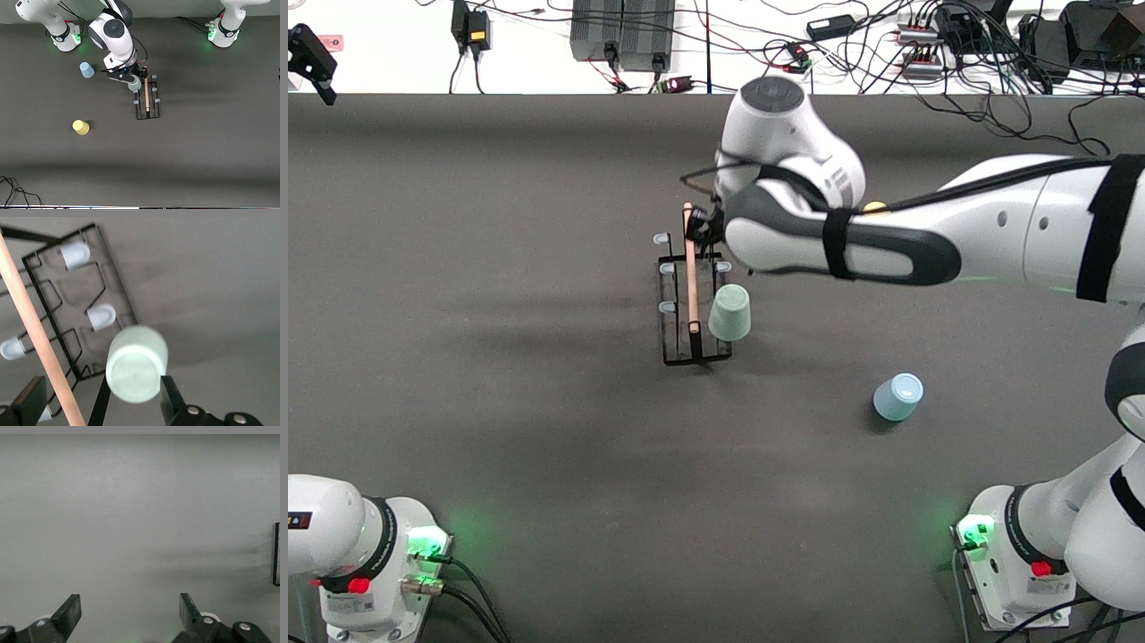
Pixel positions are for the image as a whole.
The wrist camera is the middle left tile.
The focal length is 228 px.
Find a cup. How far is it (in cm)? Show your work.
Location: (135, 364)
Edges: (107, 358), (166, 369)
Span in the image = √((166 - 107)² + (369 - 358)²) = 60 px
Real span ≈ 5.6 cm
Depth = focal length · real span / span in the image = 228 · 5.6 / 60 = 21.3 cm
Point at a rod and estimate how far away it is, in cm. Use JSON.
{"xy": [24, 299], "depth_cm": 19.4}
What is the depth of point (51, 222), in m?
0.35
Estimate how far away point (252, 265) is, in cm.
33.4
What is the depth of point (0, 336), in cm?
39.8
